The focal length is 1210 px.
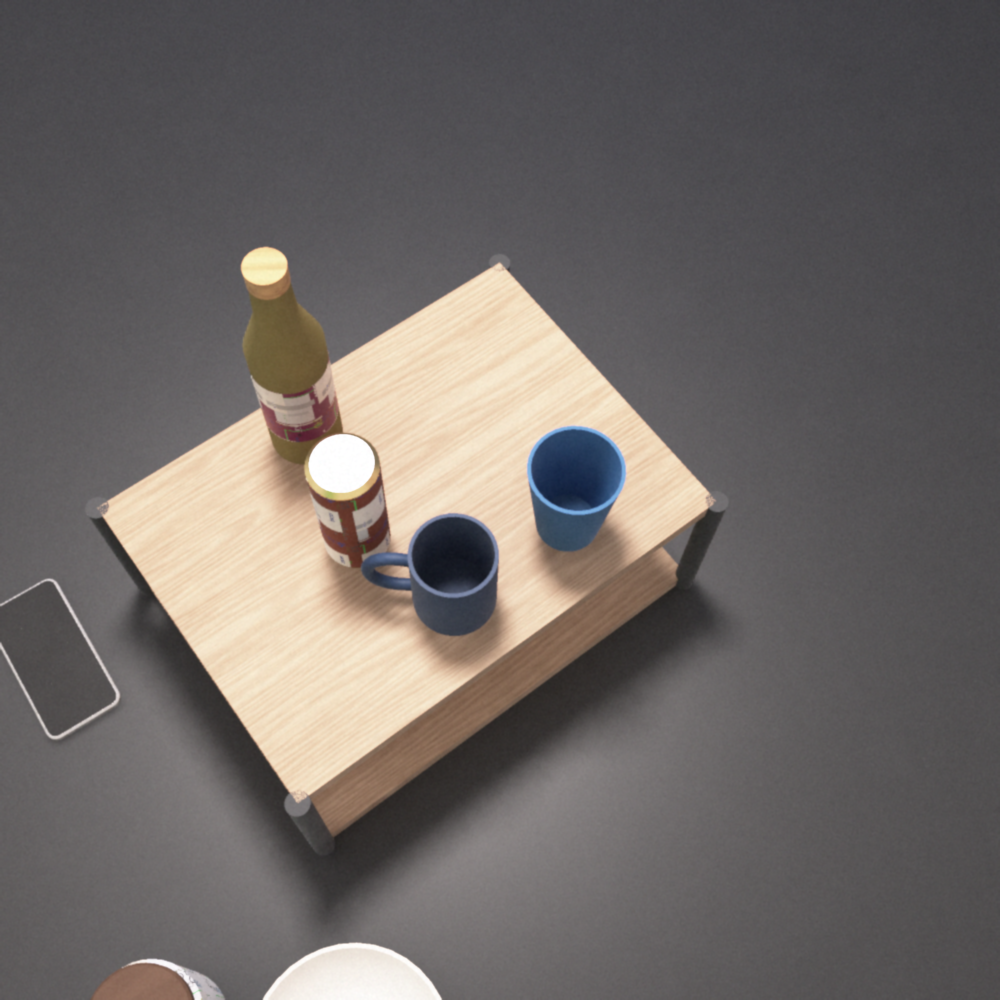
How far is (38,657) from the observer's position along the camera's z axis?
1.095m

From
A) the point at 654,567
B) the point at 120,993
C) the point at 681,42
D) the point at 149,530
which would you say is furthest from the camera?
the point at 681,42

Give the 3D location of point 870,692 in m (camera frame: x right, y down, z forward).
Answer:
(0.338, 0.176, 1.107)

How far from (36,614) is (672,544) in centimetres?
59.7

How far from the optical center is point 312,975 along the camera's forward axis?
97.2 centimetres

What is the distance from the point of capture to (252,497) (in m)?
0.983

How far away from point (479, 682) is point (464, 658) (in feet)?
0.533

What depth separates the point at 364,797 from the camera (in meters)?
1.040

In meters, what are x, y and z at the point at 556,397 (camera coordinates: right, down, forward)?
(0.048, -0.087, 1.029)

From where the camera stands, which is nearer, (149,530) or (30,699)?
(149,530)

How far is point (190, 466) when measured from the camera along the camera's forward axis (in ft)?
3.260

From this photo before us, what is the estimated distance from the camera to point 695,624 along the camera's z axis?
1131mm

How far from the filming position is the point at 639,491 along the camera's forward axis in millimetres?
993

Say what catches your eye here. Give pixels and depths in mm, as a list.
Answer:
- mug (445,567): 956 mm
- cup (573,484): 972 mm

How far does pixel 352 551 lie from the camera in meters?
0.924

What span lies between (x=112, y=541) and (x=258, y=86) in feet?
2.106

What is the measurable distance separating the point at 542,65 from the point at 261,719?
2.886ft

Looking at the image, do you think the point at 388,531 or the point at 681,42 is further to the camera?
the point at 681,42
